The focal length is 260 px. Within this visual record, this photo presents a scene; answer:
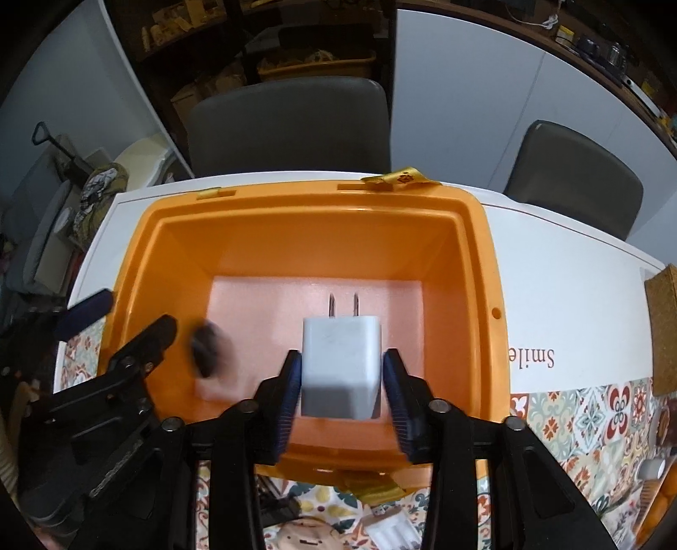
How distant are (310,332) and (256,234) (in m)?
0.140

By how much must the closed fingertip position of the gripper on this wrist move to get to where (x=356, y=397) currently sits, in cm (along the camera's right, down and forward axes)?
(0.5, 0.7, -2.9)

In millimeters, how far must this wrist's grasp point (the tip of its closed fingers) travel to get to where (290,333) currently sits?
161

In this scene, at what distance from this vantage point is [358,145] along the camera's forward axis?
0.392 meters

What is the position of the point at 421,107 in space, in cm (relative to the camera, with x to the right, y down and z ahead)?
(22.0, -51.0, 56.7)

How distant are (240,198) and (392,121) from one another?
64.8 centimetres

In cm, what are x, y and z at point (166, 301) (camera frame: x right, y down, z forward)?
(-17.4, 1.0, 21.7)

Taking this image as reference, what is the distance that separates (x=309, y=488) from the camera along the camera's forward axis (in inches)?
8.76

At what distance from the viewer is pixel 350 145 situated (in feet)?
1.292

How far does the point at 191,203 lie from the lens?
0.613 ft

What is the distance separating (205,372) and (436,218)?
0.276m

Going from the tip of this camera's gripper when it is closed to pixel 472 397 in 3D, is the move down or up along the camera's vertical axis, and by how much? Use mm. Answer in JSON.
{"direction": "down", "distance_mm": 26}

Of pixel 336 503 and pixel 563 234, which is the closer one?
pixel 336 503

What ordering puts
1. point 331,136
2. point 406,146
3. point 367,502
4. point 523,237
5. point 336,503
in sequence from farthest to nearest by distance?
point 406,146, point 331,136, point 523,237, point 336,503, point 367,502

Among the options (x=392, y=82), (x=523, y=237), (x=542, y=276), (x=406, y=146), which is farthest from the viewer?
(x=406, y=146)

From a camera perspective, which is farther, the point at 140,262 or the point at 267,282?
the point at 267,282

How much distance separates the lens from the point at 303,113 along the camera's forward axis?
0.356 meters

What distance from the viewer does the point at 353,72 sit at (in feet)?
1.949

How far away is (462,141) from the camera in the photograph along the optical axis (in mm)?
656

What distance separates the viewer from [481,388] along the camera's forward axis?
0.131 meters

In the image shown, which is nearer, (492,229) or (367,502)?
(367,502)

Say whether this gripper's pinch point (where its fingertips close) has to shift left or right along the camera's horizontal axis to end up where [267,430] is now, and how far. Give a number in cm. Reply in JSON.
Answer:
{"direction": "left", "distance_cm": 2.4}

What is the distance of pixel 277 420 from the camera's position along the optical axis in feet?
0.235

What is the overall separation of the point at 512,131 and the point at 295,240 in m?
0.801

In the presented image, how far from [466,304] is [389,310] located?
0.407ft

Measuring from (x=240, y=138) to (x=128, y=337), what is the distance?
1.276ft

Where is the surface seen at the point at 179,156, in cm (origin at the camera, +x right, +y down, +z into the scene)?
(-69.6, -57.6, 84.6)
